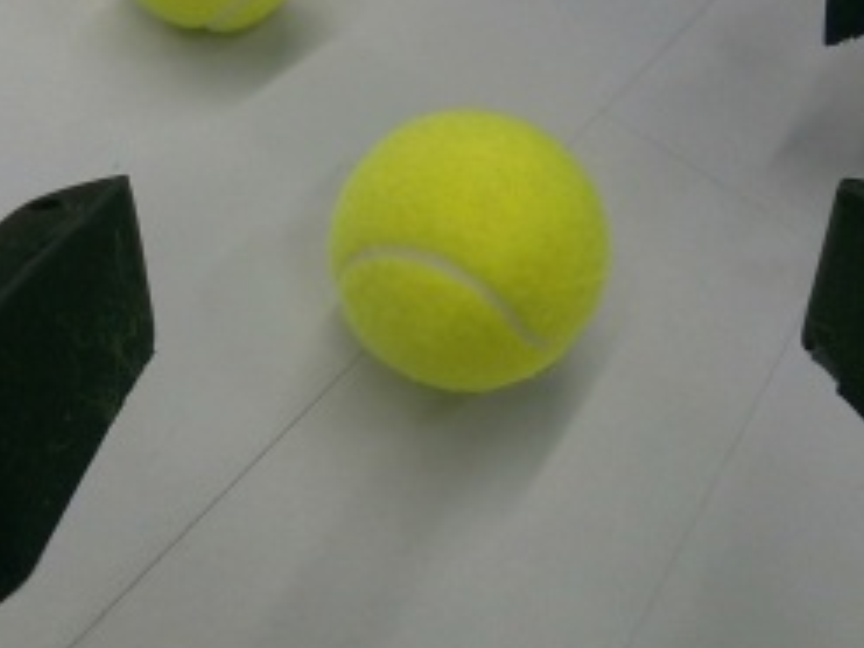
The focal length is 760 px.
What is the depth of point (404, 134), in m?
0.168
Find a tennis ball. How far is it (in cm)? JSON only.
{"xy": [470, 250], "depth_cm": 15.2}
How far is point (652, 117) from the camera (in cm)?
28.0
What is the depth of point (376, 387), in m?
0.193
